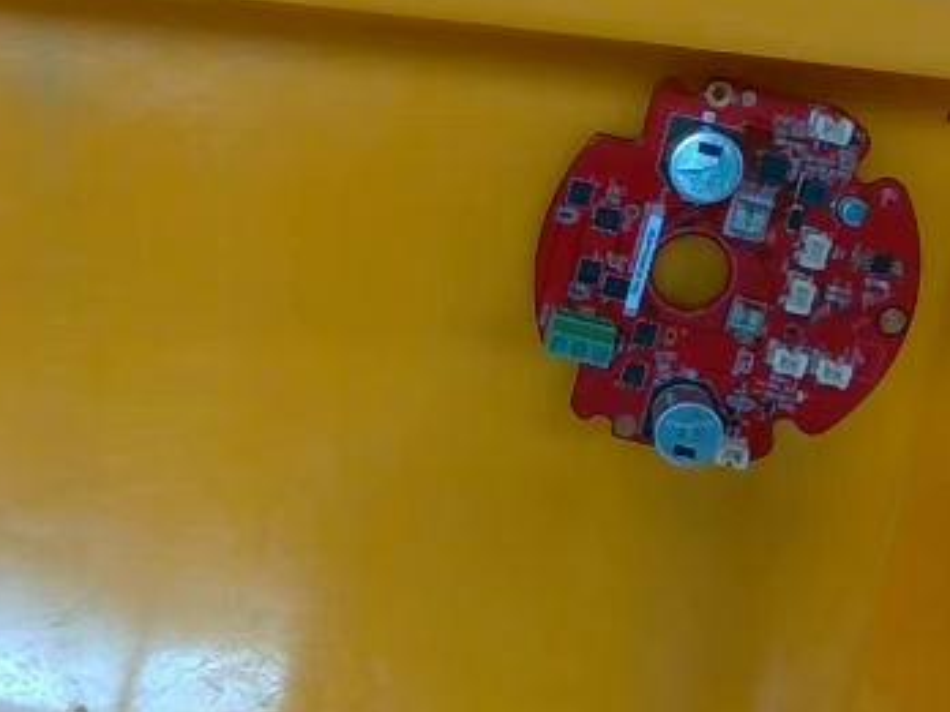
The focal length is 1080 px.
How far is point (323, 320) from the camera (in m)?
0.262
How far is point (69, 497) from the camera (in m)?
0.270
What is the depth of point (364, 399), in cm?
26.9
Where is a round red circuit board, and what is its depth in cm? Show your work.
Location: (724, 268)
Opposite edges: (643, 439), (811, 103)
Apparent span = √((811 − 643)² + (439 − 103)²) = 376 px
Real span ≈ 9.0 cm
Distance from the camera = focal length × real span ÷ apparent span = 1080 × 9.0 ÷ 376 = 25.9 cm
